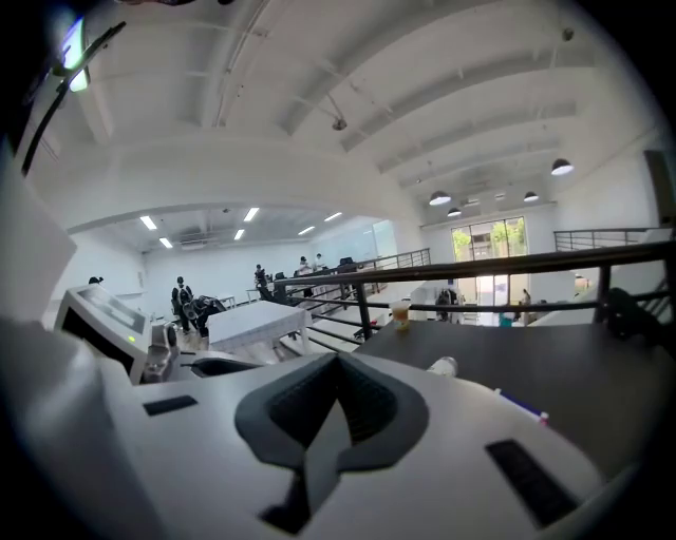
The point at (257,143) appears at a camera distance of 2.0 metres.
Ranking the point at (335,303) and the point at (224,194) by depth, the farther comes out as the point at (224,194).
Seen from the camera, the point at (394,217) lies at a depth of 4.8 metres.
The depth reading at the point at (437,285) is 6.6 metres.
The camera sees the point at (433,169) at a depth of 4.1 metres.
